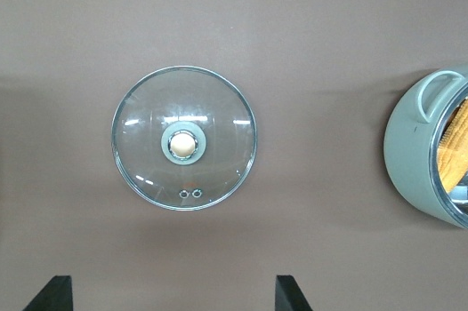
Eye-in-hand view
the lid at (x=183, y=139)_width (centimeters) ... 23.6
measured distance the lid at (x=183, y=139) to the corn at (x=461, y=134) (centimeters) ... 40.4
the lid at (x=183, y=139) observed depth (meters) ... 0.513
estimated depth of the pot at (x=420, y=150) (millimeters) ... 459
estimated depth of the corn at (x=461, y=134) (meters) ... 0.496
